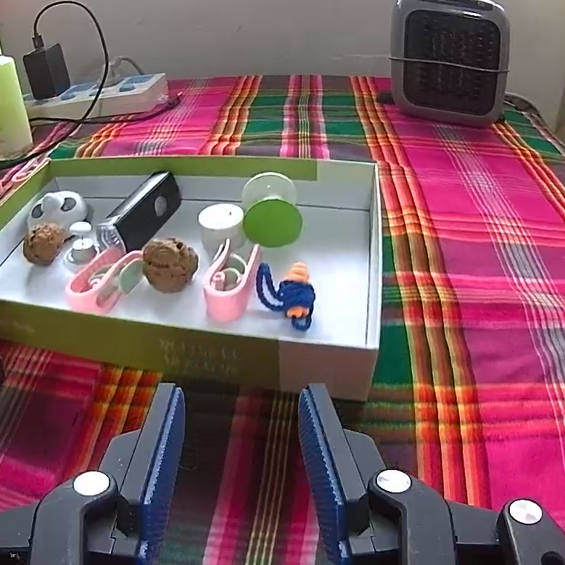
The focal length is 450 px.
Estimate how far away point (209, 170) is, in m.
0.290
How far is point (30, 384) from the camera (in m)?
0.203
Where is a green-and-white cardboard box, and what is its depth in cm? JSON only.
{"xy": [36, 318], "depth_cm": 19.8}
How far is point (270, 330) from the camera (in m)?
0.214
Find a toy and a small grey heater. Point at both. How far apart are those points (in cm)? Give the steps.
Toy: pixel (169, 262), depth ≈ 22.5 cm
Small grey heater: pixel (451, 39), depth ≈ 33.4 cm
Offset in the image plane ≈ 31.9 cm
Depth offset = 33.4 − 22.5 = 10.9 cm
Straight-line distance = √(offset in the image plane² + depth offset²) = √(31.9² + 10.9²) = 33.7 cm
